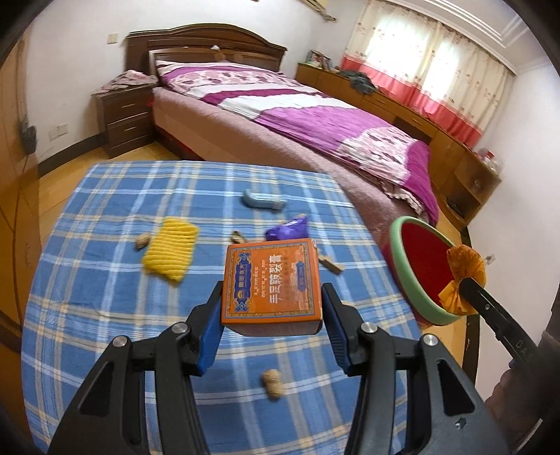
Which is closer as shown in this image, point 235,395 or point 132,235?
point 235,395

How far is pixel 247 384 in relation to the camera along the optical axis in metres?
0.17

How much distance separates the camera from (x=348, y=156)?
30.33 inches

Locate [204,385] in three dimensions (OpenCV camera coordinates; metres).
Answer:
(-0.071, 0.148, 0.159)

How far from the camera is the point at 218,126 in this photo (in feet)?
3.14

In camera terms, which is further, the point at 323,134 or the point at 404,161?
the point at 404,161

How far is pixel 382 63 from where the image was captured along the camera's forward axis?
2.19 m

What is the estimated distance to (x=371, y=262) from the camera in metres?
0.33

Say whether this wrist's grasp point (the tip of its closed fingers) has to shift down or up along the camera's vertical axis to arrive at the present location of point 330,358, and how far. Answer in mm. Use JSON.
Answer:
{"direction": "down", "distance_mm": 109}

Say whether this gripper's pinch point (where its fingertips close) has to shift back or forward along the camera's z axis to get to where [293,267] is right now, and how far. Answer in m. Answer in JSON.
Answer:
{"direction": "back", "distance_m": 0.025}

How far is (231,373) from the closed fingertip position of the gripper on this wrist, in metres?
0.12

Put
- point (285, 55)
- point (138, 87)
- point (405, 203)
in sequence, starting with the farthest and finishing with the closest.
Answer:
point (285, 55) → point (138, 87) → point (405, 203)

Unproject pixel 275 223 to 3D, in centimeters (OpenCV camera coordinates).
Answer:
(-0.4, -1.2, 33.8)

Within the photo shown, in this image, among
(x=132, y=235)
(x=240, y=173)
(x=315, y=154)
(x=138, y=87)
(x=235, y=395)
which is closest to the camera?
(x=235, y=395)

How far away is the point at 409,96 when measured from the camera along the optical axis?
7.152 ft

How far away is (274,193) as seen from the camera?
0.39m

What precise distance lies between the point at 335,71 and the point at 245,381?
3639 mm

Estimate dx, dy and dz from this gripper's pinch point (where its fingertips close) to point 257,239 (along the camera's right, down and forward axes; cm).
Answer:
(-2.9, -2.4, 17.5)

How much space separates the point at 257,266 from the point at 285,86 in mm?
2124

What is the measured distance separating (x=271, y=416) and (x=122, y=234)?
291 millimetres

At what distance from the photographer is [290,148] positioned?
82.7 centimetres

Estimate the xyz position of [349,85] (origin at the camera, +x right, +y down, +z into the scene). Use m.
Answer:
(1.015, -2.085, 2.427)

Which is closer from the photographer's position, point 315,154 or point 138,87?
point 315,154

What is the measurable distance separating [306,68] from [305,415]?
370.3 centimetres

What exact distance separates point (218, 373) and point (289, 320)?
5.65 inches

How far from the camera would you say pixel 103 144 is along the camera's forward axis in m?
1.20

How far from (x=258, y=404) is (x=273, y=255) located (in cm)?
16.4
